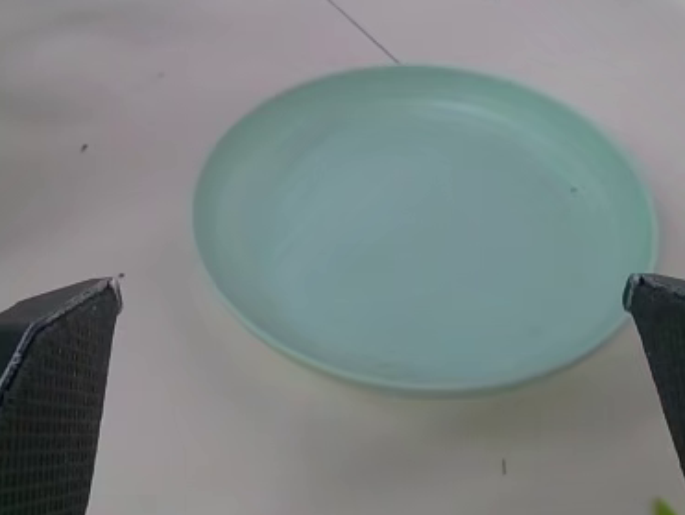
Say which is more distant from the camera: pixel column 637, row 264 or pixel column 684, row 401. pixel column 637, row 264
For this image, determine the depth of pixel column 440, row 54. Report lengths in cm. approximately 42.9 cm
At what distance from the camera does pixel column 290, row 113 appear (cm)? approximately 38.0 cm
